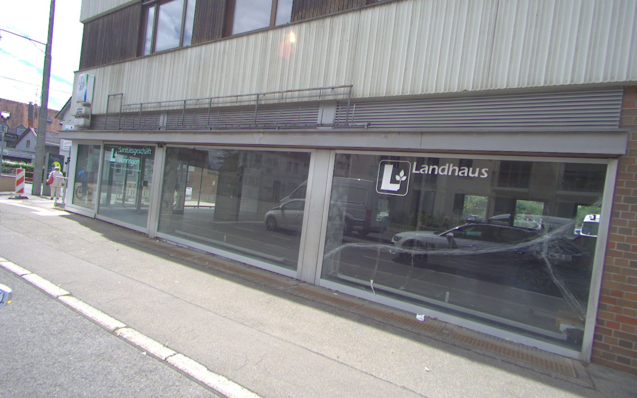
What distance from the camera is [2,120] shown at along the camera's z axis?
2357 inches

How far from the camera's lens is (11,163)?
111ft

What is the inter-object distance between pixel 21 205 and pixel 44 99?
11.1 m

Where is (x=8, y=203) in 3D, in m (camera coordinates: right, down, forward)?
(-11.71, -0.16, 12.33)

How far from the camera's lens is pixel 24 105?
211ft

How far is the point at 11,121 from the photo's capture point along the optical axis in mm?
60644

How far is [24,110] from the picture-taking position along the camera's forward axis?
2505 inches

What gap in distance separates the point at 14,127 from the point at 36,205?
67942 mm

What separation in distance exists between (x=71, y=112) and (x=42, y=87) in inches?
1084

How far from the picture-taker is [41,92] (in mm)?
19263

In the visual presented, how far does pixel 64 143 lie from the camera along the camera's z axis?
1651 inches

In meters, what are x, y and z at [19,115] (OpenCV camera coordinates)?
(-57.33, -16.91, 62.46)

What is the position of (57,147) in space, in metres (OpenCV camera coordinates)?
(-34.02, -7.55, 42.49)

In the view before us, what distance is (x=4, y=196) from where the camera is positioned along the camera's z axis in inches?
647

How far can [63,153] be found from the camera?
138 feet
